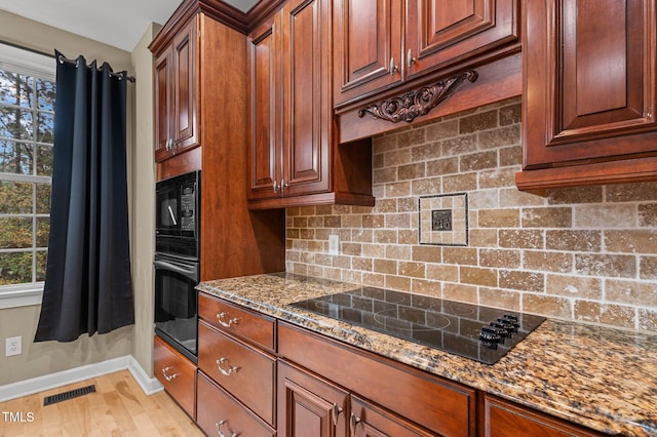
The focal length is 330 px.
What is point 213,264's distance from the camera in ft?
6.23

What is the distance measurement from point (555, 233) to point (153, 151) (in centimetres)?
253

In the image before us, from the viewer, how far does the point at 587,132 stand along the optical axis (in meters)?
0.81

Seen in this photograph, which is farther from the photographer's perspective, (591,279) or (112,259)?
(112,259)

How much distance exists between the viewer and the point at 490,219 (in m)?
1.33

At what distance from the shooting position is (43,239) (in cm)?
254

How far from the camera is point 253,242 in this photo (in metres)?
2.09

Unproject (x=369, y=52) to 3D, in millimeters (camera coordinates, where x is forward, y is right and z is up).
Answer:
(1347, 167, 683)

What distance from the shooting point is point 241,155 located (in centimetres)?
204

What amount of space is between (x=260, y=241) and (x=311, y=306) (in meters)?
0.91

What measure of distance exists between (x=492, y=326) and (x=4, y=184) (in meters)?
3.27

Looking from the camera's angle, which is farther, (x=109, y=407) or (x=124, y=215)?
(x=124, y=215)

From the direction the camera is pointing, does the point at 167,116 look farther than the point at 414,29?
Yes

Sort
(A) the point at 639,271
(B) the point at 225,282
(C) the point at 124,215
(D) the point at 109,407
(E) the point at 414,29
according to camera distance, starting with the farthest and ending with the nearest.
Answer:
(C) the point at 124,215
(D) the point at 109,407
(B) the point at 225,282
(E) the point at 414,29
(A) the point at 639,271

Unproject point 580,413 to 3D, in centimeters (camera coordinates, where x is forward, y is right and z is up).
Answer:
(61, 47, -36)

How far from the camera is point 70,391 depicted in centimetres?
244

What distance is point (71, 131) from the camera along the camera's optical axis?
2.49m

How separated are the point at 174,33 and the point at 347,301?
6.73 feet

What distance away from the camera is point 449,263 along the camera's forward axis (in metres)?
1.45

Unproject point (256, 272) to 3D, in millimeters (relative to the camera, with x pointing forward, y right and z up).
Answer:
(2092, -463, -345)

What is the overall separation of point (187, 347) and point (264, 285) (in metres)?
0.67

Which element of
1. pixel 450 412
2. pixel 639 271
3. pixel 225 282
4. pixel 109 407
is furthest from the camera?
pixel 109 407

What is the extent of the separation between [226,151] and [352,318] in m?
1.31
